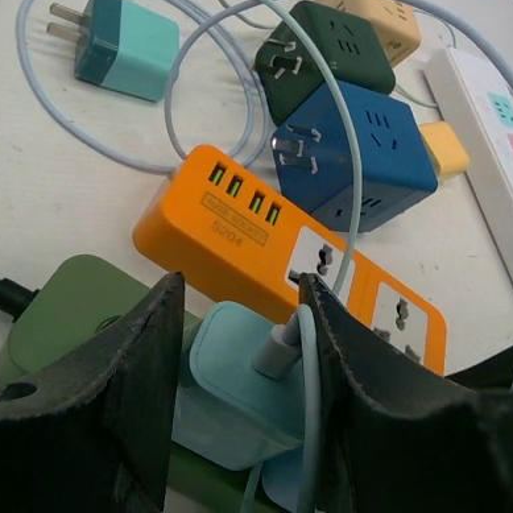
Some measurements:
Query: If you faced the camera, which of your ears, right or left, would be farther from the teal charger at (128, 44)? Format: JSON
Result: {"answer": "left"}
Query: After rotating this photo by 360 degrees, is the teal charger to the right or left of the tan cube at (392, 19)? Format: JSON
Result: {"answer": "left"}
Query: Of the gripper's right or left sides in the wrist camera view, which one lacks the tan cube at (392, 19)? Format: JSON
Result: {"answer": "left"}
